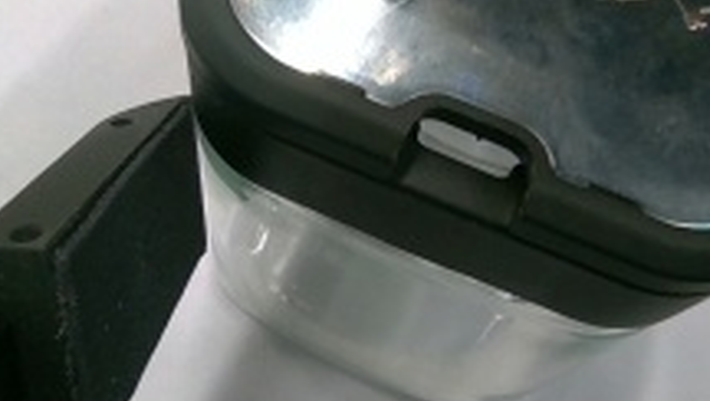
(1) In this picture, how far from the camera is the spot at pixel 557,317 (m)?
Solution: 0.091 m.
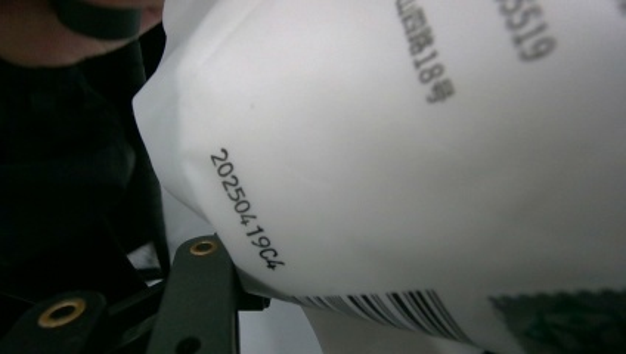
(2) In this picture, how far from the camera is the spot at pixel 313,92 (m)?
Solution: 0.057 m.
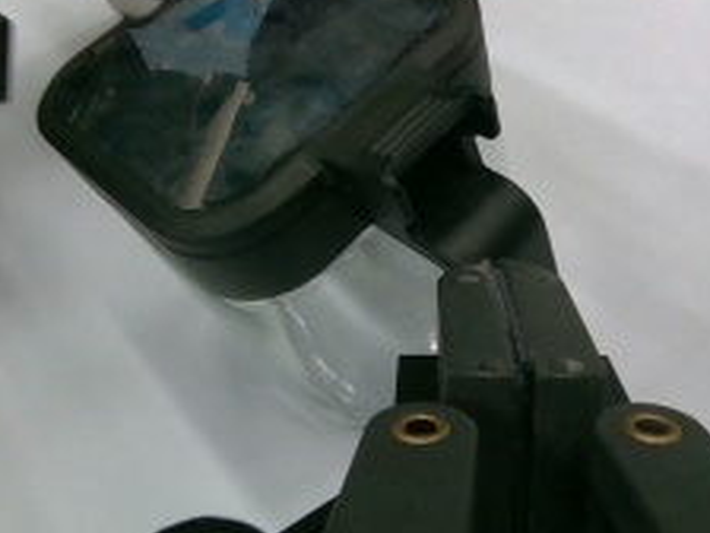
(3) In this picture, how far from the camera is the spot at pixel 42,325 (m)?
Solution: 0.234 m.
